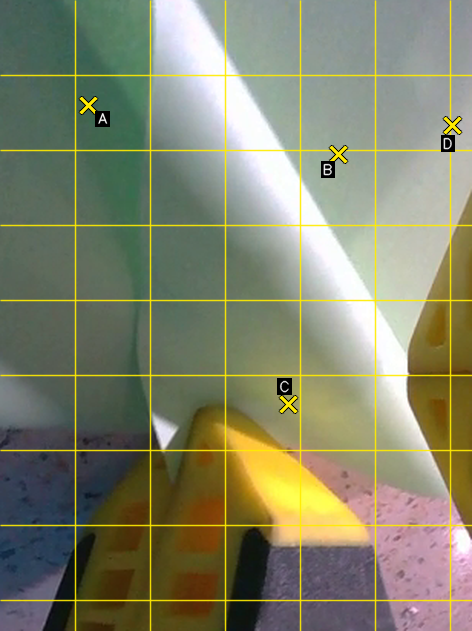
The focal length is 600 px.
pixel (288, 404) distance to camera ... 12.3 cm
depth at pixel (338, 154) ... 10.6 cm
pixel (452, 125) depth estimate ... 10.7 cm
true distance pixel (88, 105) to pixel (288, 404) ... 6.7 cm
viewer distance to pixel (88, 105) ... 9.3 cm
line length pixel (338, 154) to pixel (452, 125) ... 2.0 cm
